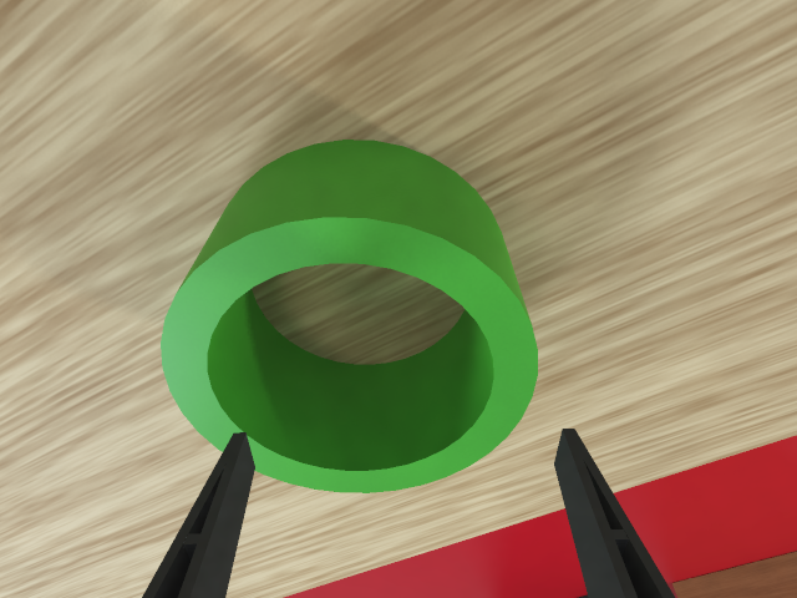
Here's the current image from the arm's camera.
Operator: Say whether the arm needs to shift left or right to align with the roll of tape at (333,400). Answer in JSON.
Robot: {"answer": "left"}
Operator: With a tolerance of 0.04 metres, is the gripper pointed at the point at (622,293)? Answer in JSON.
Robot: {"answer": false}
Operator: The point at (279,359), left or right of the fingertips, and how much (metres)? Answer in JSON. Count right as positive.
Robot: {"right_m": -0.043}
